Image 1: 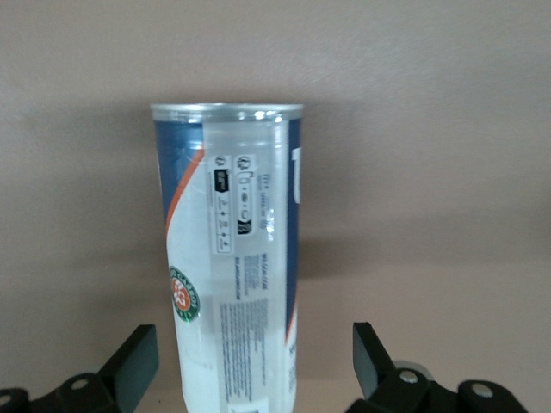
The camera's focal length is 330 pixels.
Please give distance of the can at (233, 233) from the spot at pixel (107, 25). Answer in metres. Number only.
0.14
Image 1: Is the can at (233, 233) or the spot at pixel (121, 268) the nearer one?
can at (233, 233)
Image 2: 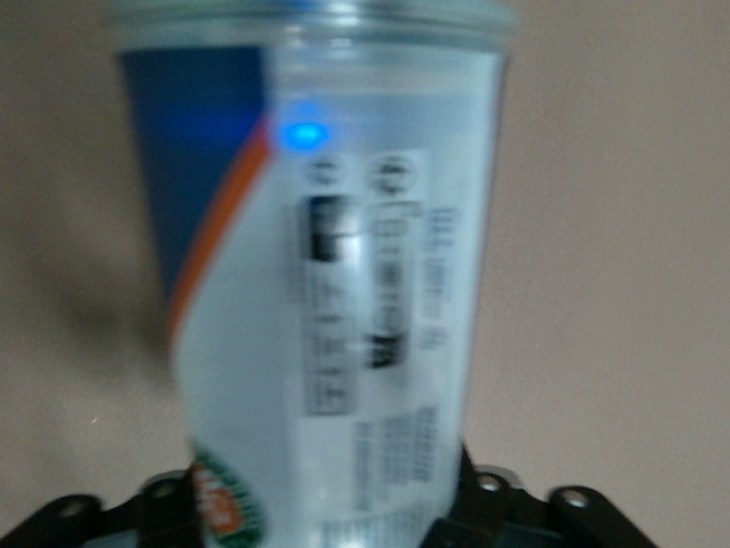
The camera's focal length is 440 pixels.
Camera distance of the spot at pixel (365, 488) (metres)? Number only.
0.09
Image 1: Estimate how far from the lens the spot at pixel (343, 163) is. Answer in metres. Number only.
0.21
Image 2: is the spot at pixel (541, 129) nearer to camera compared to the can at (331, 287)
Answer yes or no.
No
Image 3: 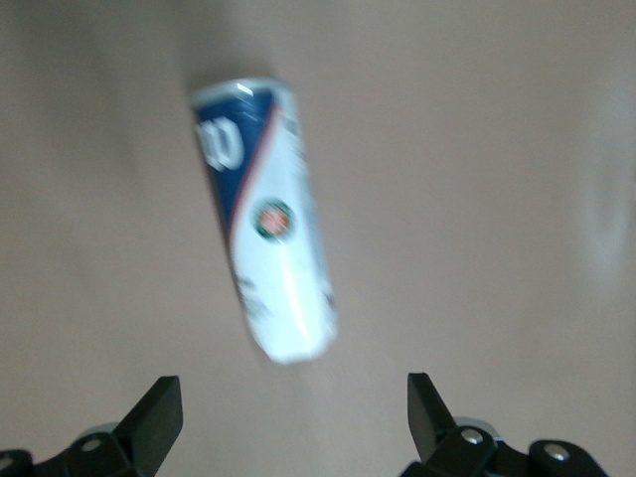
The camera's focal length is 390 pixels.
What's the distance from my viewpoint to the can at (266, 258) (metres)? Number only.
0.30
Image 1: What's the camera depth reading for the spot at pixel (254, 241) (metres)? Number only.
0.16
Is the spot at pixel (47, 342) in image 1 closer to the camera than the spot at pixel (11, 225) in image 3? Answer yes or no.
Yes
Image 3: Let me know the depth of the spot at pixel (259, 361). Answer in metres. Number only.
0.37
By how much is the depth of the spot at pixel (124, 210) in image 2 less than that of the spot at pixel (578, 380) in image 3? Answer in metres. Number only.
0.32
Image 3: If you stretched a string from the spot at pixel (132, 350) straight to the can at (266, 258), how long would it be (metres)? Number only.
0.16
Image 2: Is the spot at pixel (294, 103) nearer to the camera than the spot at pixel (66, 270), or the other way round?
spot at pixel (294, 103)
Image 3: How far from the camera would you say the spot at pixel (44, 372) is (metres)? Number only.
0.33
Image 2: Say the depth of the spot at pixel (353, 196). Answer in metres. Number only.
0.08
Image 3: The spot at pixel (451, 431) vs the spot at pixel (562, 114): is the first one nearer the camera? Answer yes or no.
Yes
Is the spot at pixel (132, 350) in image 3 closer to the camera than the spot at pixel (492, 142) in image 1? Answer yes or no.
No
